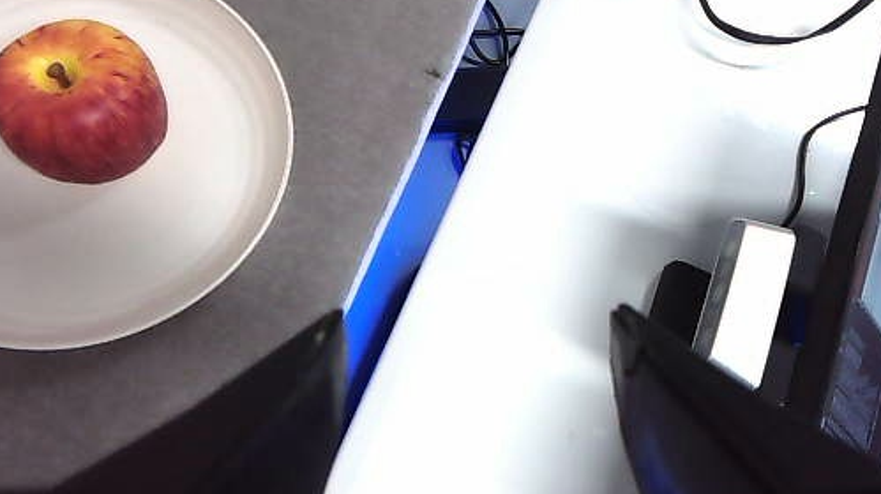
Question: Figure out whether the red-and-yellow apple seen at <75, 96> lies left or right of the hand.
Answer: left

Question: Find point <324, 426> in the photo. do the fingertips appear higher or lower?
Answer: higher

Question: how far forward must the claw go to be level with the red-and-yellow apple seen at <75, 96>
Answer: 23.2 centimeters

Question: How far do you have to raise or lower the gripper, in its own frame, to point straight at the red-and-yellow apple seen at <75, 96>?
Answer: down by 2.2 centimeters

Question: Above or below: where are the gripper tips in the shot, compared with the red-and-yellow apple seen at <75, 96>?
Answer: below

